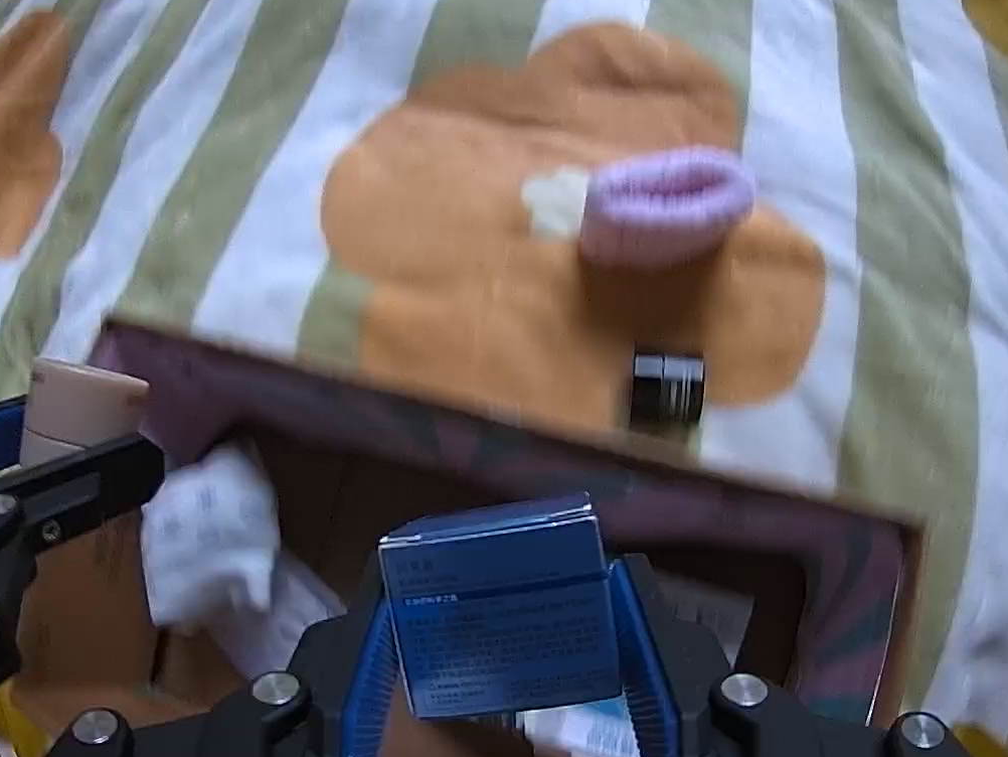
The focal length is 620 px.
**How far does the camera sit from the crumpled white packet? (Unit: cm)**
22.1 centimeters

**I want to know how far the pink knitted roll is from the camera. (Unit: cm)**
24.8 centimeters

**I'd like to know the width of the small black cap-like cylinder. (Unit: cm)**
3.1 centimeters

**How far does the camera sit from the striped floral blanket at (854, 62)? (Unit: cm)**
29.2 centimeters

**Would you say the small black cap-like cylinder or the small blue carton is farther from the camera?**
the small black cap-like cylinder

